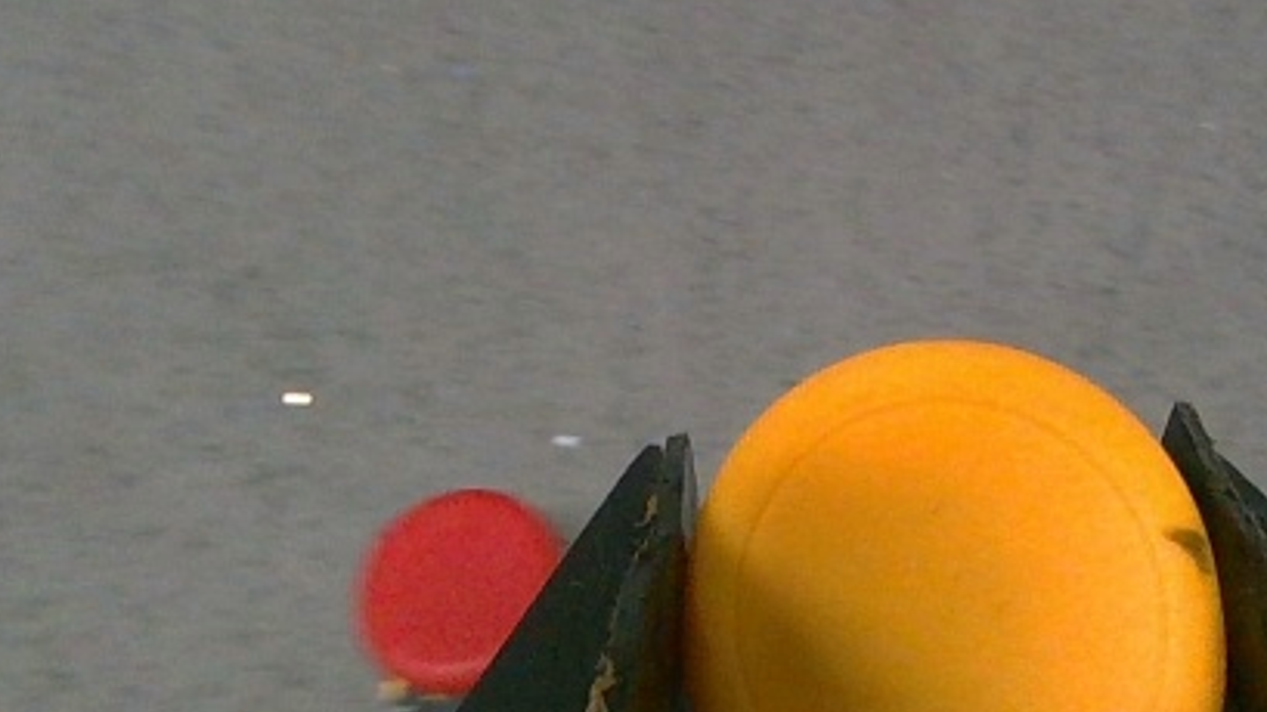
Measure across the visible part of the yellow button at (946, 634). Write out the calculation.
Real span ≈ 3.5 cm
Edge pixels: (689, 634), (1222, 634)
Span in the image = 1222 − 689 = 533 px
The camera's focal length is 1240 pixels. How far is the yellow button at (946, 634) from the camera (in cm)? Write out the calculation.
Depth = focal length × real span ÷ span in the image = 1240 × 3.5 ÷ 533 = 8.1 cm
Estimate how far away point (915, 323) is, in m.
0.359
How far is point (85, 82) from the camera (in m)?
0.411
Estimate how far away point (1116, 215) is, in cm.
38.7
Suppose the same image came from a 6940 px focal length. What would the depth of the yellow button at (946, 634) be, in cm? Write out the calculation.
Depth = focal length × real span ÷ span in the image = 6940 × 3.5 ÷ 533 = 45.6 cm
